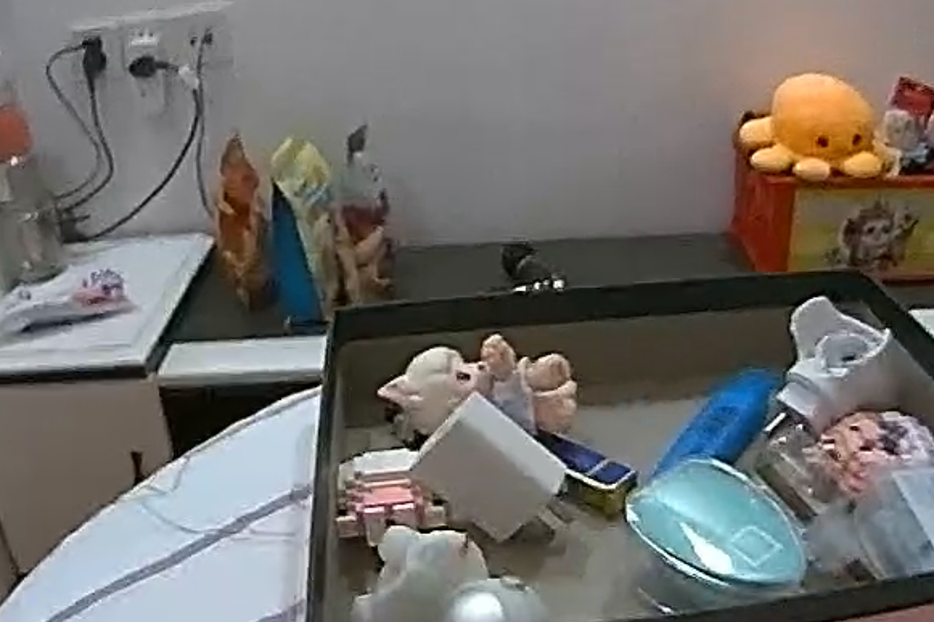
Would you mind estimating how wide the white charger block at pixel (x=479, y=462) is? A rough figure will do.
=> 5 centimetres
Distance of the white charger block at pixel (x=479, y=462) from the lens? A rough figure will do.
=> 38 centimetres
